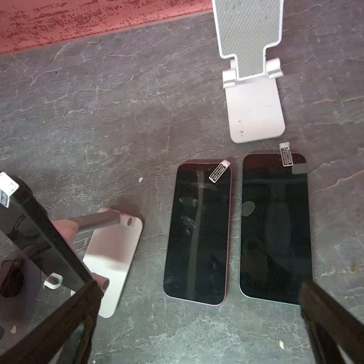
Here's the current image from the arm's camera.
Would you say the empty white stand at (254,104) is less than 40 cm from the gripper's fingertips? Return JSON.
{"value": true}

